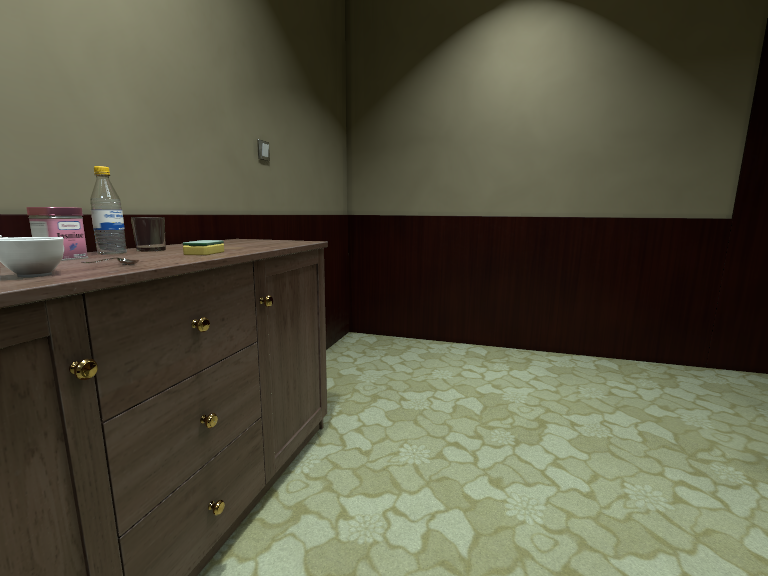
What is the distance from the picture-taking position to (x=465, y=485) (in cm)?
130.1

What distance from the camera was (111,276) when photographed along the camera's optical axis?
2.156 feet

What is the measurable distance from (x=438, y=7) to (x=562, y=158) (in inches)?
48.46

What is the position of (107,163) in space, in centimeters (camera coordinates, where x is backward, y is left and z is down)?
(-107.9, 78.3, -35.2)

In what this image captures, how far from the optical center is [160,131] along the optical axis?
1.240m

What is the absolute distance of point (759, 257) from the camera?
2159 mm

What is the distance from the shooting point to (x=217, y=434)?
0.962m

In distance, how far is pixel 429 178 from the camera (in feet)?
8.552

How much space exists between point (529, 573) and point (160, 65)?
1.833m

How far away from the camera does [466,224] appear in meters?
2.578

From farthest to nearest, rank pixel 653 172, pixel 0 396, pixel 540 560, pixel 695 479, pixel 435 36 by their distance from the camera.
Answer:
pixel 435 36 → pixel 653 172 → pixel 695 479 → pixel 540 560 → pixel 0 396

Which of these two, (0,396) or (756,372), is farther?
(756,372)

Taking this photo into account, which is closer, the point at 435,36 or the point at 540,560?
the point at 540,560

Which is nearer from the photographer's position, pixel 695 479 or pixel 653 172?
pixel 695 479

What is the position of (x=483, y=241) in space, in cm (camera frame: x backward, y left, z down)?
(-256.7, -67.0, -31.3)

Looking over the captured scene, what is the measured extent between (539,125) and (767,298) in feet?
5.381

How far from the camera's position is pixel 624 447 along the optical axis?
152.3cm

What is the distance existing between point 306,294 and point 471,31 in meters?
2.069

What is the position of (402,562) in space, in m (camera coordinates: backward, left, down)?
(-1.011, -0.049, 0.728)

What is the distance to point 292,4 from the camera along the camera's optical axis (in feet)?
6.369

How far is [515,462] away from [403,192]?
6.080 ft

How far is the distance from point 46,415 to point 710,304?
2.982 m

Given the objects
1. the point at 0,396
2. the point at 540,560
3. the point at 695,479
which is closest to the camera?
the point at 0,396
